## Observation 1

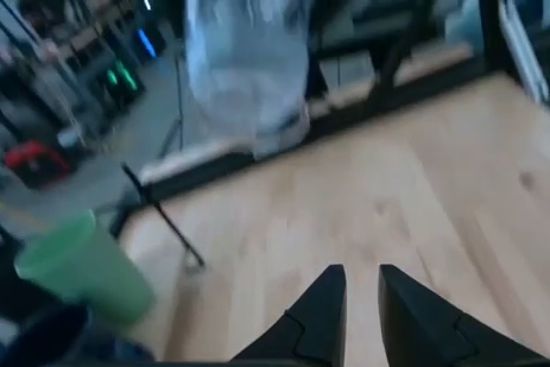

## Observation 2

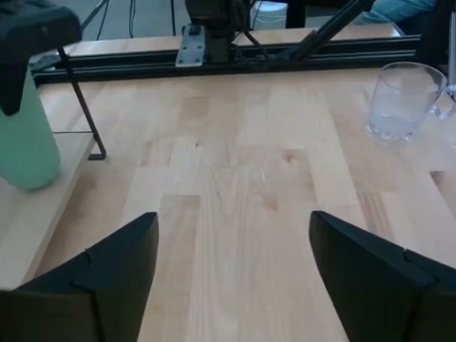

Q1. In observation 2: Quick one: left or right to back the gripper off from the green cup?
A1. right

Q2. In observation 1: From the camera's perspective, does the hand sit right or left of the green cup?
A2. right

